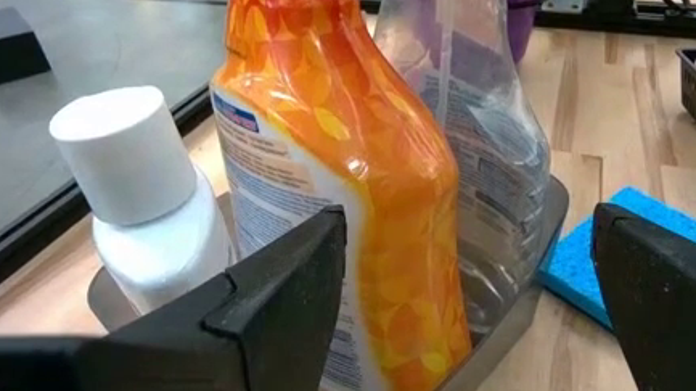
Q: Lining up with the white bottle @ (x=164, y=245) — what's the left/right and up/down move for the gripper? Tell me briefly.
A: Move 7.7 cm left and 1.7 cm down.
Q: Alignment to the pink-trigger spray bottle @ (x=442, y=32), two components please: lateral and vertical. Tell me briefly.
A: Move the gripper 0.3 cm left and 2.1 cm up.
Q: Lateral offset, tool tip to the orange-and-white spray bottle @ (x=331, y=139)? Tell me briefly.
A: About 4.3 cm left.
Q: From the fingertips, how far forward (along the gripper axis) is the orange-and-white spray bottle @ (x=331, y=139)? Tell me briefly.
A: Looks like 7.4 cm.
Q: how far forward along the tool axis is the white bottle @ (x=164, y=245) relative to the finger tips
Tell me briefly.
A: Around 2.0 cm forward.
